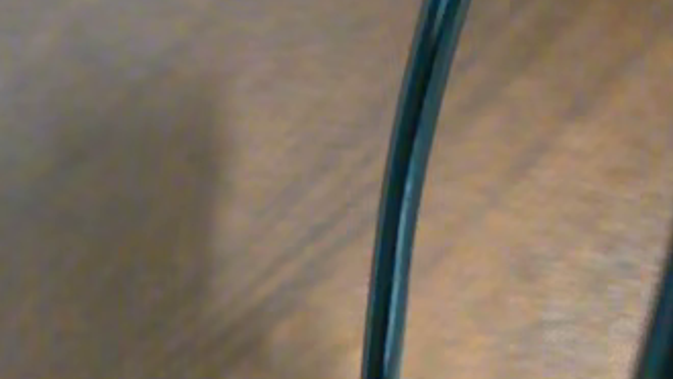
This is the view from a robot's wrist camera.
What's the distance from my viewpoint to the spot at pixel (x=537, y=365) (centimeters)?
Depth: 15.3 centimeters.
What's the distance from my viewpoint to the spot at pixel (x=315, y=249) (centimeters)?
Depth: 17.9 centimeters.
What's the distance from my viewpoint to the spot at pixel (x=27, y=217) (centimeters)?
Depth: 21.2 centimeters.
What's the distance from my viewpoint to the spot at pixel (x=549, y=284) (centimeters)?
Depth: 15.7 centimeters.
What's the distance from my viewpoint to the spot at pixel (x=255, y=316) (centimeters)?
Depth: 17.9 centimeters.
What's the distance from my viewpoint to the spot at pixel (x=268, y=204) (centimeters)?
Depth: 18.7 centimeters.
